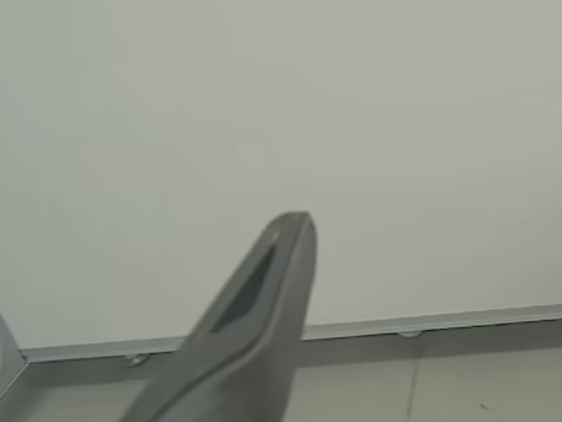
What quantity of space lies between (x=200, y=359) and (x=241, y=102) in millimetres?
662

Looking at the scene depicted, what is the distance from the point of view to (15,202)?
2.820 feet

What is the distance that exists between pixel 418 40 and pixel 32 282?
0.537m

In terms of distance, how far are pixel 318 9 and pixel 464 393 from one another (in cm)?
45.8

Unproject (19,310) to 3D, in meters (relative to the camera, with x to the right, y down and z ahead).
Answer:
(-0.299, 0.116, 0.945)

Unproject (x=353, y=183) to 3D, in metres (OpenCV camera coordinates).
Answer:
(0.076, -0.029, 0.755)

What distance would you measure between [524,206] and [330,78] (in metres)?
0.243

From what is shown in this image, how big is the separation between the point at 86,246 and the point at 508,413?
50.4cm

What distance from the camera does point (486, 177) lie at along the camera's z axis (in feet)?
2.352

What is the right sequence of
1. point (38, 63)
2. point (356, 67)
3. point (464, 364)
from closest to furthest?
point (356, 67) < point (38, 63) < point (464, 364)

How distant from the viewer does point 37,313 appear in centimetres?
94.2

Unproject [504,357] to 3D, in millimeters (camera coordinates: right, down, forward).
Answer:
(268, 179, 843)

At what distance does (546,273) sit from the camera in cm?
75.9

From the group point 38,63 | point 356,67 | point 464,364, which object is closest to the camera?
point 356,67

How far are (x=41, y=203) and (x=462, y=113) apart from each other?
46.6 cm

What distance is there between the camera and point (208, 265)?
849mm

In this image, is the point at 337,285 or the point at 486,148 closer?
the point at 486,148

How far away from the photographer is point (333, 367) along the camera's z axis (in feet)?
3.001

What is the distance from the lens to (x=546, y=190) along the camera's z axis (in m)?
0.709

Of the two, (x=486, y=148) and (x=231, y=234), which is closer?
(x=486, y=148)

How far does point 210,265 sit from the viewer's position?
2.783 ft

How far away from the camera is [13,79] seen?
77.9 centimetres

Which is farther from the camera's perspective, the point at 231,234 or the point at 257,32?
the point at 231,234
